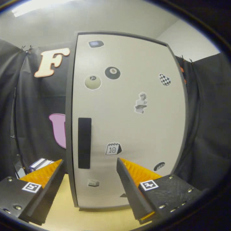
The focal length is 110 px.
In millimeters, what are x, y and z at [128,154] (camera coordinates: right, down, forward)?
(40, 118, 265)

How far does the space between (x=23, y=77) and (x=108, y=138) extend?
0.891 meters

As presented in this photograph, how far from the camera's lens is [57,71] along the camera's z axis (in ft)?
2.058

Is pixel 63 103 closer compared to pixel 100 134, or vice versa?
pixel 100 134

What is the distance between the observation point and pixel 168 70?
286mm

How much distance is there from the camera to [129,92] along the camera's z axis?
25.9cm

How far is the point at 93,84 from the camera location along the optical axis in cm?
24.6

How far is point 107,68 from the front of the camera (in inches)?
9.97

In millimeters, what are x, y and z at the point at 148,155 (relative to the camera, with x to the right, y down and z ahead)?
(100, 129, 275)

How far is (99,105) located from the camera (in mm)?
247

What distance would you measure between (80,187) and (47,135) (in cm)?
53.6

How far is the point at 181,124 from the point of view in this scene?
0.955ft

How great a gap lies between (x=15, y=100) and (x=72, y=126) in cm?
74.2

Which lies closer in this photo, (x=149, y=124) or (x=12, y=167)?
(x=149, y=124)

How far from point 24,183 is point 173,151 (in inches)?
14.73

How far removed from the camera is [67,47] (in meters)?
0.638

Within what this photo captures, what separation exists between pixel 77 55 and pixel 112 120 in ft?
0.772

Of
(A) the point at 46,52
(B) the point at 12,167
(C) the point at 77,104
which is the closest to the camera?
(C) the point at 77,104

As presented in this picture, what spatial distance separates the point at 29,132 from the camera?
0.583 meters

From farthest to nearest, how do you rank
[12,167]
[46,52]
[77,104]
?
[46,52] > [12,167] > [77,104]

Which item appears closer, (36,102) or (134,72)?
(134,72)

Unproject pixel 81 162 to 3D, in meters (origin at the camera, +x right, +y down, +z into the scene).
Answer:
(-0.076, 0.128, 0.217)

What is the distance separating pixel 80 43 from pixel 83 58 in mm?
85
